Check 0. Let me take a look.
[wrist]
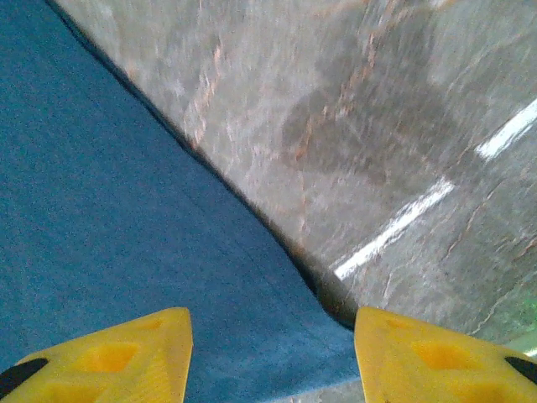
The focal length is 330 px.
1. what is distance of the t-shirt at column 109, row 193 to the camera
0.18 m.
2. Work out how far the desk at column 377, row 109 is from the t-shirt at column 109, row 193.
0.14 m.
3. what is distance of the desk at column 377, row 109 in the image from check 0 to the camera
0.12 m.
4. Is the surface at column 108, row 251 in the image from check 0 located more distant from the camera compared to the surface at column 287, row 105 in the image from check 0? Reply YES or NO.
YES.
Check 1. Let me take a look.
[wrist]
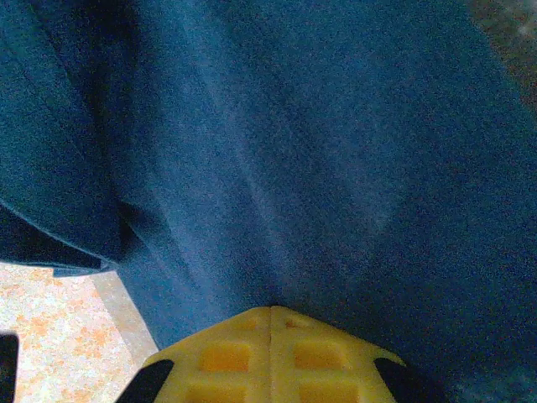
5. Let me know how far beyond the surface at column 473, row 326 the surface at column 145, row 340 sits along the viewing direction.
0.28 m.
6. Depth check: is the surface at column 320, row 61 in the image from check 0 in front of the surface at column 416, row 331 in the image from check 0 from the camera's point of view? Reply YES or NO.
NO.
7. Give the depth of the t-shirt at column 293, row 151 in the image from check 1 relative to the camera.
0.07 m.
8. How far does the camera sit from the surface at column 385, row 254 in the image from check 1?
0.07 m.
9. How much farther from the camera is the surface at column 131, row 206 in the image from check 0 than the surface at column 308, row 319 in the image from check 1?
0.10 m.
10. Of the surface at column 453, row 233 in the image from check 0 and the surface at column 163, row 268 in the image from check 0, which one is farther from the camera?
The surface at column 163, row 268 in the image from check 0.
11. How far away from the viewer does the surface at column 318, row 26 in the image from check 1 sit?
0.06 m.
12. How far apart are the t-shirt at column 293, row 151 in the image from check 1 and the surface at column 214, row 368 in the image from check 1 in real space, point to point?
0.05 m.
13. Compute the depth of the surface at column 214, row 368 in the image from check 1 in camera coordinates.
0.07 m.
